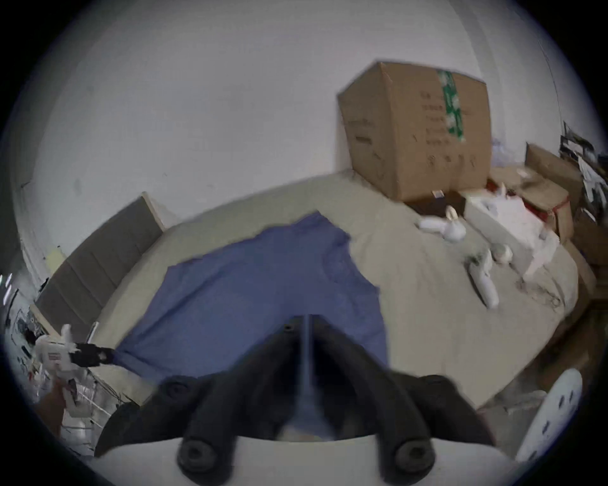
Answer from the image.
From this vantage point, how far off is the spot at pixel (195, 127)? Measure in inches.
I'd estimate 33.4 inches.
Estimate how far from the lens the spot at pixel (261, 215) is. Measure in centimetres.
Its depth is about 77.0 centimetres.
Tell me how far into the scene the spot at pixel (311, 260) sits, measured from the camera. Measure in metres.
The depth is 0.435 metres.
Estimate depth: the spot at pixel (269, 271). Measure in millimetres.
The spot at pixel (269, 271) sits about 438 millimetres away.
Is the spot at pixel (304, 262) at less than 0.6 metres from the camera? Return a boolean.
true
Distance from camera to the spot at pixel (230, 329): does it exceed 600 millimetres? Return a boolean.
false
